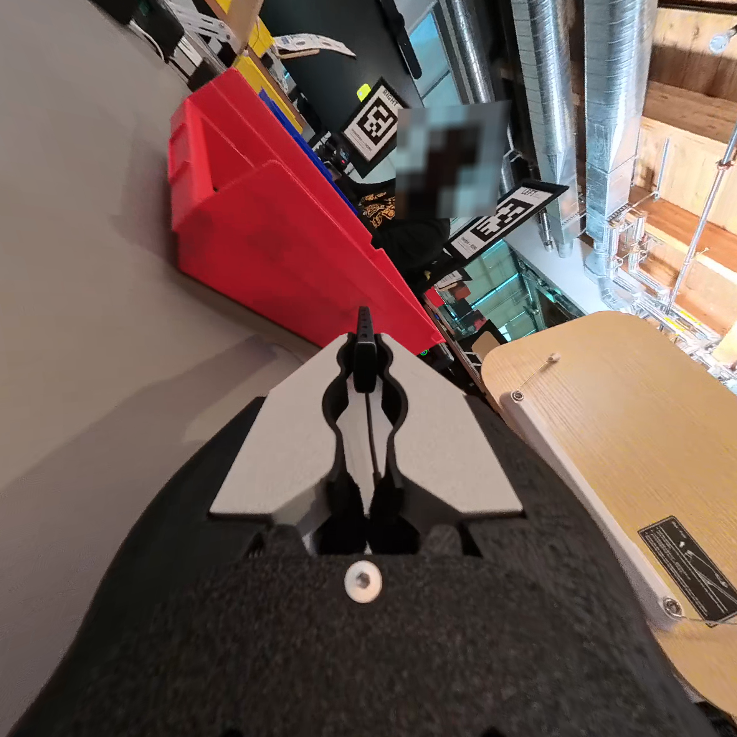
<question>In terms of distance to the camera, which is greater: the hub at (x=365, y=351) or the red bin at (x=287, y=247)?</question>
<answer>red bin</answer>
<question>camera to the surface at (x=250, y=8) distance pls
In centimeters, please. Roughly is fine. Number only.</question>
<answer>73</answer>
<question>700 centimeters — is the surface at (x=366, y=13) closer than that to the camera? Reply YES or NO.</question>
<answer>YES</answer>
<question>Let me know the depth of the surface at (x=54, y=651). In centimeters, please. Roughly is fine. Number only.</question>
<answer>8</answer>
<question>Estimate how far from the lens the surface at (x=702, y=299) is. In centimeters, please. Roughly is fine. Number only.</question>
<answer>404</answer>
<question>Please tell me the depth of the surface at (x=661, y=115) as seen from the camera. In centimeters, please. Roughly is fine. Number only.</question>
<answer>273</answer>
